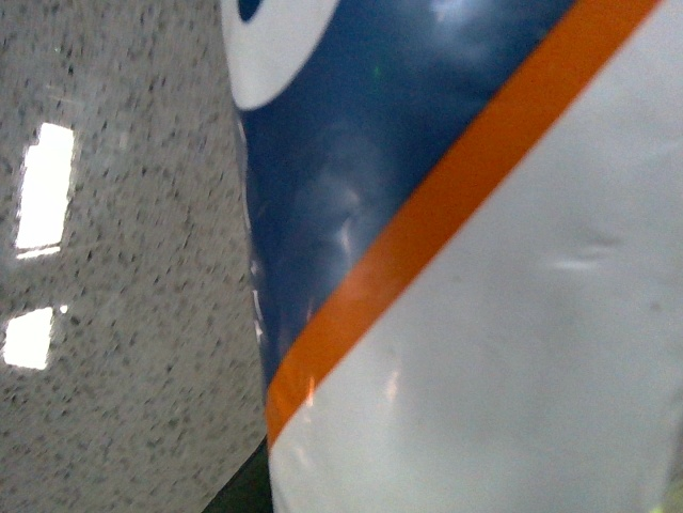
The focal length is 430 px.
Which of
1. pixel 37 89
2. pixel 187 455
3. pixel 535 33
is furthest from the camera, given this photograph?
pixel 187 455

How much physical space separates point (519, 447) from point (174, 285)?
0.359ft

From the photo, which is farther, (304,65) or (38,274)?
(38,274)

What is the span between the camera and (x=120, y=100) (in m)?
0.12

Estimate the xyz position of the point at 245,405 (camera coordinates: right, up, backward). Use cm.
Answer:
(-3.3, -4.9, -14.6)

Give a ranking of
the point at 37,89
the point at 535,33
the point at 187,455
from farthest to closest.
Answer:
the point at 187,455 → the point at 37,89 → the point at 535,33

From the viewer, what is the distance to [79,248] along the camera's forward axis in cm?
13.1

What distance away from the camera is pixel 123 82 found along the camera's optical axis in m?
0.12

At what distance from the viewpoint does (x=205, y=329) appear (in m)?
0.14

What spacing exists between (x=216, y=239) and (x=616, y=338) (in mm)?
111

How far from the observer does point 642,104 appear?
0.170ft

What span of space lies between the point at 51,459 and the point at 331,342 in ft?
0.45

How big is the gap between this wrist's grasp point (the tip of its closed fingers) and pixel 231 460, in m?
0.08

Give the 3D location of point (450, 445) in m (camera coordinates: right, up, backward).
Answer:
(0.016, -0.026, -0.061)

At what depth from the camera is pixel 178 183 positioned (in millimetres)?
130

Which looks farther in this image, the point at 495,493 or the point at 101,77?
the point at 101,77

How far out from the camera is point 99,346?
13.7 cm

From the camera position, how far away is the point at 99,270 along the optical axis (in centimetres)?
13.3

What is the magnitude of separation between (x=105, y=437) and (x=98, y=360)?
0.03 meters

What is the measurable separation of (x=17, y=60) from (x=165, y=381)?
0.10 meters

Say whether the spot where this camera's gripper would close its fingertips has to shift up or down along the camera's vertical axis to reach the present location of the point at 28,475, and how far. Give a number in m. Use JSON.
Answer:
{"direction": "down", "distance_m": 0.050}

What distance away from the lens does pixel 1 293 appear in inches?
5.16

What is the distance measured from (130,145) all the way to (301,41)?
86 millimetres

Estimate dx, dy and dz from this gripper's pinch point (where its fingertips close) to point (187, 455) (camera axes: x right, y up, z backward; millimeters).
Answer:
(-62, -45, -47)

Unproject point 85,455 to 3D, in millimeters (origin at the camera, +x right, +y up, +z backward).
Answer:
(-87, -66, -144)

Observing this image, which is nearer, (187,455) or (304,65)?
(304,65)

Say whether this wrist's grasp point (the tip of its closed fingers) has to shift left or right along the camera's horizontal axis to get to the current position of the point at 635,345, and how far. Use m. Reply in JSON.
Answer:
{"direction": "right", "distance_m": 0.031}
